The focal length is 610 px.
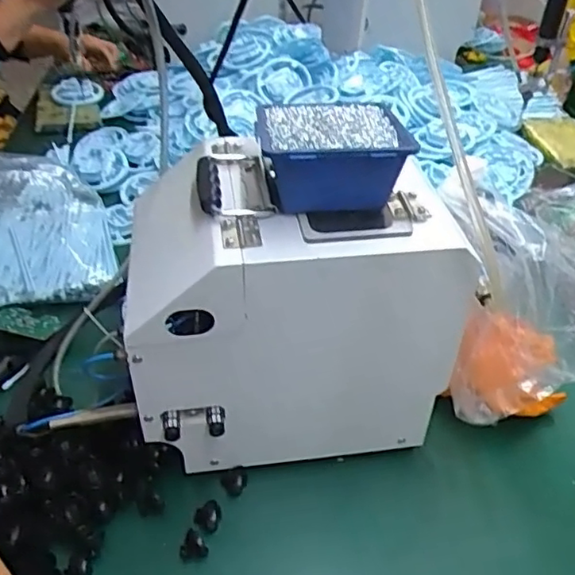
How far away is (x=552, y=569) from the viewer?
0.579 meters

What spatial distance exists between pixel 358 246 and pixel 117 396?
348 mm

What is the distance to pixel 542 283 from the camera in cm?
56.4

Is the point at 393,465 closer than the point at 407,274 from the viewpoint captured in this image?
No

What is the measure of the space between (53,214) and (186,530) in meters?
0.557

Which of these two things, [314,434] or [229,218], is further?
[314,434]

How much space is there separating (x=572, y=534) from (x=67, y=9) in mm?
1169

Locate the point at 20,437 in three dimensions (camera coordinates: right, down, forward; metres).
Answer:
(-0.286, 0.160, 0.651)

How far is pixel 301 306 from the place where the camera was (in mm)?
507

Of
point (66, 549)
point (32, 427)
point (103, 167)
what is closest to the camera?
point (66, 549)

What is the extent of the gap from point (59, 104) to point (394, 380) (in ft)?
3.692

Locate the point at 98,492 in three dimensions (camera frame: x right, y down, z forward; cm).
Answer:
(-19.0, 20.6, 61.3)

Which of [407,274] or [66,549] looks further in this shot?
[66,549]

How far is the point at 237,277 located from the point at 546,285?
294mm

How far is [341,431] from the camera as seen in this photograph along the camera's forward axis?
62.3 centimetres

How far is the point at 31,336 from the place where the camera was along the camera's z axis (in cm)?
78.2

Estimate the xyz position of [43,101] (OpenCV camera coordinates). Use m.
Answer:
(-0.551, -0.420, 1.371)

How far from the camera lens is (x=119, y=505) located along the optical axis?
0.608 meters

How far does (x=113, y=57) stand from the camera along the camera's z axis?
1.460 meters

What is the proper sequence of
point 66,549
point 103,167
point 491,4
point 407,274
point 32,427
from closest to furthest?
1. point 407,274
2. point 66,549
3. point 32,427
4. point 103,167
5. point 491,4

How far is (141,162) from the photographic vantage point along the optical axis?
1153mm

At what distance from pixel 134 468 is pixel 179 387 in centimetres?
14.9

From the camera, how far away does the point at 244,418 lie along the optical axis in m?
0.589
